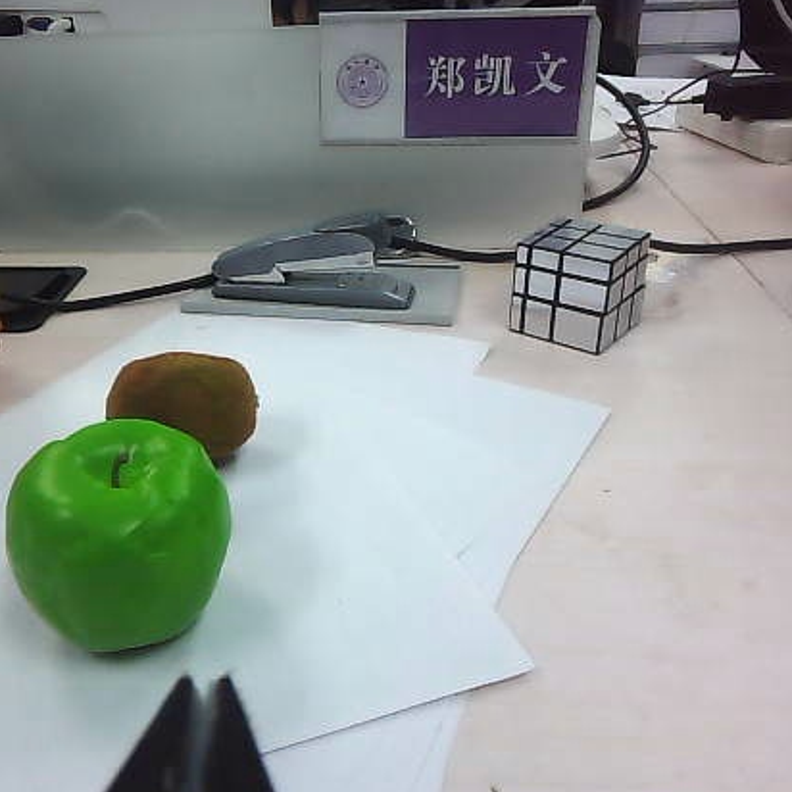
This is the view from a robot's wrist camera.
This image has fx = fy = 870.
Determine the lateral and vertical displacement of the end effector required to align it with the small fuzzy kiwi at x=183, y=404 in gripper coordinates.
Left: 0.041 meters, then down: 0.144 meters.

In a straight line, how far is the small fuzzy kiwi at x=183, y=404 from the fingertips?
0.297 meters.

